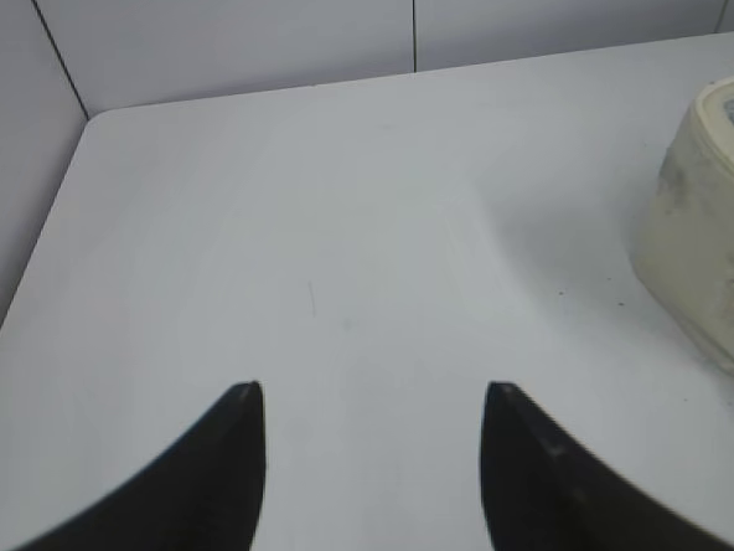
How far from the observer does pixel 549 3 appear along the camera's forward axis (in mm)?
732

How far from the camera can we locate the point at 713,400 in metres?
0.40

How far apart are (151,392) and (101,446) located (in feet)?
0.15

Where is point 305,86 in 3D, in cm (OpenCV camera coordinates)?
(-7.6, -23.5, 75.0)

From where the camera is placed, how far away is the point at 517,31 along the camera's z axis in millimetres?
750

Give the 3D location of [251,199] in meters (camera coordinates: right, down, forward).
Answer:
(-0.110, -0.072, 0.572)

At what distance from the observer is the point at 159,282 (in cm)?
50.5

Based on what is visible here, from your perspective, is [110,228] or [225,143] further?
[225,143]

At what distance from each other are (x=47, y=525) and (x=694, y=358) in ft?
1.40

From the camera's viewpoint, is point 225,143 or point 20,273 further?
point 225,143

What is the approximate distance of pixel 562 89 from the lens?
2.178ft

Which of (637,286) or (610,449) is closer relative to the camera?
(610,449)

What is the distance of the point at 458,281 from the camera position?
0.48 metres

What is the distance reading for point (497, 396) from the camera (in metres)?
0.11

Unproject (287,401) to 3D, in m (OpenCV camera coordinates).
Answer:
(-0.054, 0.086, 0.417)

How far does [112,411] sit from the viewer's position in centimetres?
42.2

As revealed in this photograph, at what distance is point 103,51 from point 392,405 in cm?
53.2

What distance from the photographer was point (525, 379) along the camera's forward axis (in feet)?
1.37

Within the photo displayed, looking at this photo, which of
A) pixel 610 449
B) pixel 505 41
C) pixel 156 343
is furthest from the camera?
pixel 505 41

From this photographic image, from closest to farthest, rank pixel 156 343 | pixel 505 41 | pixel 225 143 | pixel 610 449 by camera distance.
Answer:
pixel 610 449
pixel 156 343
pixel 225 143
pixel 505 41

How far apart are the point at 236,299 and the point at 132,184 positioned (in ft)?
0.68

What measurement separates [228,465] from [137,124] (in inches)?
26.10

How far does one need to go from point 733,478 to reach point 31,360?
0.47m
